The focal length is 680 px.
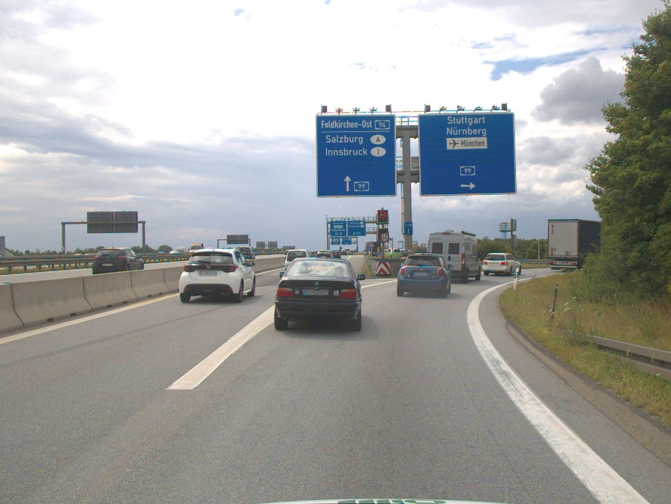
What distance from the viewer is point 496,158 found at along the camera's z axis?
4862 centimetres

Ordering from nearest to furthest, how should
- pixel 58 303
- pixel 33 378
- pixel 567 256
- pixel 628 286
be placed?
pixel 33 378 → pixel 58 303 → pixel 628 286 → pixel 567 256

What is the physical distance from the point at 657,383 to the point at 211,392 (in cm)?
478

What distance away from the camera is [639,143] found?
62.1 ft

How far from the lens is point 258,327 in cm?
1338

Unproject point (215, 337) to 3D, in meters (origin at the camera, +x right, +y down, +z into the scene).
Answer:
(-2.12, 1.42, 12.02)

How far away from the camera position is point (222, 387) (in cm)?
754

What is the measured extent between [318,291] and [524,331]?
164 inches

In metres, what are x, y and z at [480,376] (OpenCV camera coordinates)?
(1.82, 1.47, 8.42)

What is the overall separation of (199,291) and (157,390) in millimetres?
10856

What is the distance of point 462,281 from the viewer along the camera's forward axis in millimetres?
33616

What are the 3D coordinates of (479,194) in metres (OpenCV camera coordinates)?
(10.38, -3.95, 48.66)

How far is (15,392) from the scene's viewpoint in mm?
7383

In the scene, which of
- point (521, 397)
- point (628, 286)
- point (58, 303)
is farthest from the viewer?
point (628, 286)

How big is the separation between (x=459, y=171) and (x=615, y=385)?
138 feet

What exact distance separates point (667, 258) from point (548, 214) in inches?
1500

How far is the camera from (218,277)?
18.2 meters

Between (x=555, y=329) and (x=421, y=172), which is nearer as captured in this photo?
(x=555, y=329)

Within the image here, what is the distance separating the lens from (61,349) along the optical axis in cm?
1048

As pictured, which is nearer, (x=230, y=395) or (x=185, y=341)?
(x=230, y=395)

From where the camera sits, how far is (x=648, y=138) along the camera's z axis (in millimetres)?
18750

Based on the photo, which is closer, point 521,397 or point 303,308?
point 521,397

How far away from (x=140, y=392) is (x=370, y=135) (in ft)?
140
